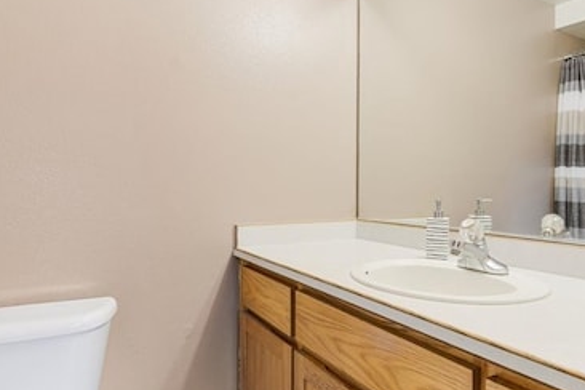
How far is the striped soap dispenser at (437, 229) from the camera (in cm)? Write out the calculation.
Edge pixels: (439, 200), (436, 259)
Physical span ~ 19.1 cm
Span in the image = sqrt((439 - 436)**2 + (259 - 200)**2) = 59 px
Focal length ~ 440 px
Depth = focal length * physical span / span in the image = 440 * 19.1 / 59 = 142.4 cm
